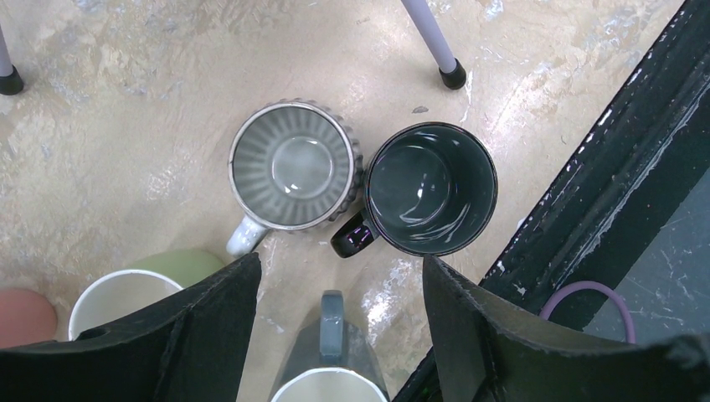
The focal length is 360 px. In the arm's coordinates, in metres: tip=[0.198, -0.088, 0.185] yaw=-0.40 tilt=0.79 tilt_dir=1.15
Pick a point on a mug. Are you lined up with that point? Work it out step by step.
Mug: pixel (429, 176)
Spot straight below the gripper: (344, 230)
Gap right in the image ≈ 0.074 m
Gap up in the image ≈ 0.040 m
Image right, in the arm's axes = (cos(yaw), sin(yaw)) = (cos(-0.40), sin(-0.40)) = (0.921, -0.389)
Image up, in the arm's axes = (-sin(yaw), cos(yaw)) = (0.389, 0.921)
Move = gap right · image right + gap up · image up = 0.074 · (0.921, -0.389) + 0.040 · (0.389, 0.921) = (0.084, 0.008) m
Target = tip + move = (0.198, -0.088) + (0.084, 0.008) = (0.282, -0.080) m
Length of the move = √(0.084² + 0.008²) = 0.084 m
Lined up (within 0.02 m)? 0.084 ≥ 0.02, so no
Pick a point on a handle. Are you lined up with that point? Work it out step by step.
Handle: pixel (356, 234)
Spot straight below the gripper: (344, 230)
Gap right in the image ≈ 0.008 m
Gap up in the image ≈ -0.002 m
Image right, in the arm's axes = (cos(yaw), sin(yaw)) = (cos(-0.40), sin(-0.40)) = (0.921, -0.389)
Image up, in the arm's axes = (-sin(yaw), cos(yaw)) = (0.389, 0.921)
Move = gap right · image right + gap up · image up = 0.008 · (0.921, -0.389) + (-0.002) · (0.389, 0.921) = (0.007, -0.005) m
Target = tip + move = (0.198, -0.088) + (0.007, -0.005) = (0.205, -0.093) m
Length of the move = √(0.007² + (-0.005)²) = 0.009 m
Lined up (within 0.02 m)? 0.009 < 0.02, so yes
